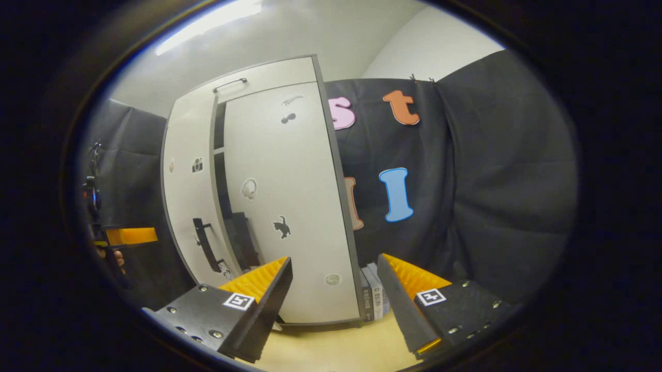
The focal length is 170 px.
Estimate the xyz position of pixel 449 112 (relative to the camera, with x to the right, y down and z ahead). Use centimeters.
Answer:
(73.1, -54.7, 73.3)

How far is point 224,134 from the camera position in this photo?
0.34 meters

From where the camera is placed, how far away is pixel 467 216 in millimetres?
705

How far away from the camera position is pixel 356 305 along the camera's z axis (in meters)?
0.38

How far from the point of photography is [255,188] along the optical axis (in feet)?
1.16

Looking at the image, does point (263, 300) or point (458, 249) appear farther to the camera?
point (458, 249)

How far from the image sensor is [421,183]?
32.05 inches

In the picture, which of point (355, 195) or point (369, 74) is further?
point (369, 74)

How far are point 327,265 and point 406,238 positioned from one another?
66.4 cm

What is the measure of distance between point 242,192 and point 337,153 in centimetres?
24.3

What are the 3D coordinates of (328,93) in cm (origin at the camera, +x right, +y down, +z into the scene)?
(-2.2, -67.2, 85.9)

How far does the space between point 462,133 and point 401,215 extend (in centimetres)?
66.3

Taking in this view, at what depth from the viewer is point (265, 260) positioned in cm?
35.8

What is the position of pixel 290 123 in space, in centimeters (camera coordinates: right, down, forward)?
(-9.8, -17.9, 35.5)

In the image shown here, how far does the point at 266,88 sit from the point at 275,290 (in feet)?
1.61

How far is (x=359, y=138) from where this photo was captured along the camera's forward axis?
841mm

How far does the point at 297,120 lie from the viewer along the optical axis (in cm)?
35.7

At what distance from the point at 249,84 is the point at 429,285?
0.58m

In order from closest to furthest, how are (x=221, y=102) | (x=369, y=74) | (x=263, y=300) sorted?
1. (x=263, y=300)
2. (x=221, y=102)
3. (x=369, y=74)

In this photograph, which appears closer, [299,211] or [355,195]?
[299,211]

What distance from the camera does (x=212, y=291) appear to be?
62 millimetres

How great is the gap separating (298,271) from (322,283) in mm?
76

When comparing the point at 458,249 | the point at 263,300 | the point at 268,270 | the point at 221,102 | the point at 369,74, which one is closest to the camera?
the point at 263,300
